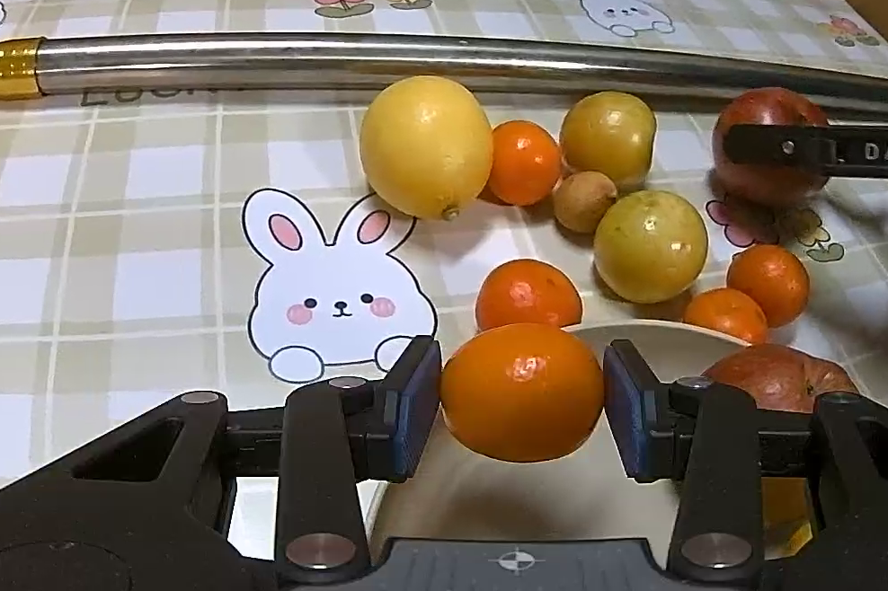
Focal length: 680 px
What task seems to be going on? Putting fruit into a bowl
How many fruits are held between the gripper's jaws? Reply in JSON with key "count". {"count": 1}
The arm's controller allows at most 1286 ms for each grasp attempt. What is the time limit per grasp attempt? Each grasp attempt is limited to 1286 ms.
Not the length, the width: how wide is the lemon at (426, 145)? Tell me briefly. The lemon at (426, 145): about 5 centimeters.
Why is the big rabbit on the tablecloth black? The big rabbit on the tablecloth is actually white, not black.
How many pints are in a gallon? There are 8 pints in a gallon.
